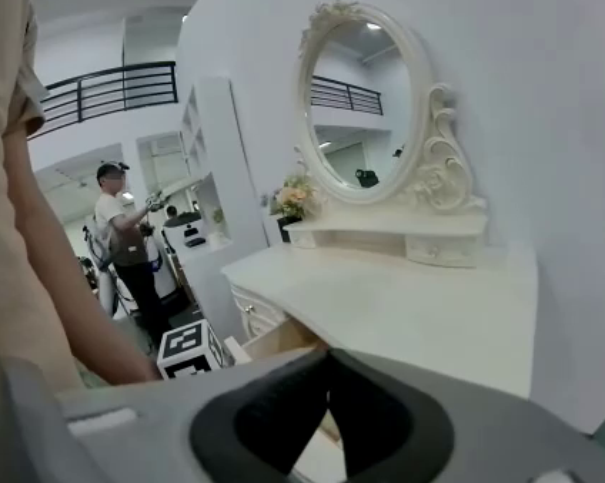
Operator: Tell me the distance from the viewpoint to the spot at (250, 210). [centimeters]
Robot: 156.6 centimeters.
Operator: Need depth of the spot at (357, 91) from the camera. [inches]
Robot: 25.0 inches.
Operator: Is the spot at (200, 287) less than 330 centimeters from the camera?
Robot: Yes.
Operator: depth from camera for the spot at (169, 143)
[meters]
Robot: 3.431 meters.
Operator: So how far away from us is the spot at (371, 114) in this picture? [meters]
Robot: 0.628 meters.
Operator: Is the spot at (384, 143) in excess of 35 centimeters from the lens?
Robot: Yes.
